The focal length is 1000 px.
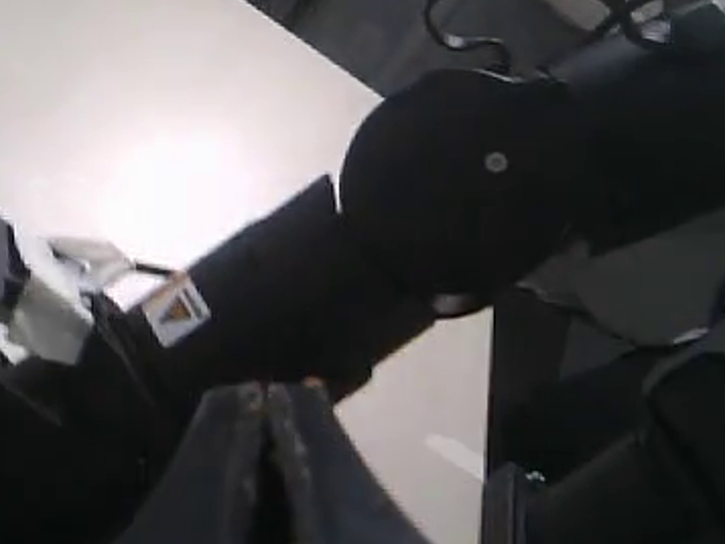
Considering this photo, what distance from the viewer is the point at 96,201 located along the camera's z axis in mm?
572

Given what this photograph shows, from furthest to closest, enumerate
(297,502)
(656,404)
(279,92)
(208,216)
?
1. (279,92)
2. (208,216)
3. (656,404)
4. (297,502)

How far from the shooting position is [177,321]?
27.7cm

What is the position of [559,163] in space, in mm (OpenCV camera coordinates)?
(52, -29, 272)

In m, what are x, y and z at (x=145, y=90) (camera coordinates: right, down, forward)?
(-0.152, -0.127, 0.683)

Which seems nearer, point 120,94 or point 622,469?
point 622,469

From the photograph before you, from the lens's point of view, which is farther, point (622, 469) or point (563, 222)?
point (622, 469)

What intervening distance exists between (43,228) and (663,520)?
0.349 metres

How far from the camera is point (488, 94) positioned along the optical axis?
0.273 metres

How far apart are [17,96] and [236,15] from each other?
300mm

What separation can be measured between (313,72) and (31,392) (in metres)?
0.649

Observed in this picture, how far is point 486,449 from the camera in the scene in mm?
650

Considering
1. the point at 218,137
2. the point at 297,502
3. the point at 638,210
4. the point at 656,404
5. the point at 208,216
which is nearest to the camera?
the point at 297,502

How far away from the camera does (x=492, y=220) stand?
0.890 ft

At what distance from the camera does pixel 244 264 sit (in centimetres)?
28.0

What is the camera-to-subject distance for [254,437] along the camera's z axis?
0.335 ft

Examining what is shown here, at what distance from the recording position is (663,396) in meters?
0.531

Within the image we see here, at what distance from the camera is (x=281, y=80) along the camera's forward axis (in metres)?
0.819

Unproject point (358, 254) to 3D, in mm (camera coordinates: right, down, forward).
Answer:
(-1, -5, 276)

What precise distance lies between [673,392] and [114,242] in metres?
0.304

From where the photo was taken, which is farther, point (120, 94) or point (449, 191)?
point (120, 94)

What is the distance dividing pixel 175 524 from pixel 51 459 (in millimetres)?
180

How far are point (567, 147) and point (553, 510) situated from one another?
1.107ft
